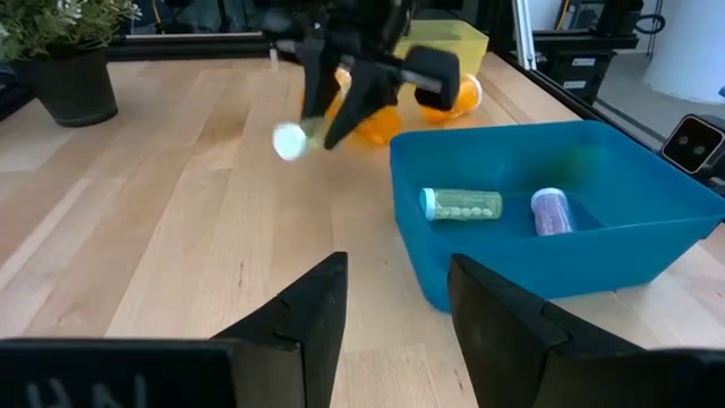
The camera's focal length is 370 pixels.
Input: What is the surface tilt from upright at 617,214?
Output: 5 deg
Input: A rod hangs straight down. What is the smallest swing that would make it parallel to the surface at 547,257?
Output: 6 deg
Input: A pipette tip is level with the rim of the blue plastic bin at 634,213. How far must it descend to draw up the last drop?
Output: 6.8 centimeters
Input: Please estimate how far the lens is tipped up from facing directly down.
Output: 52 deg
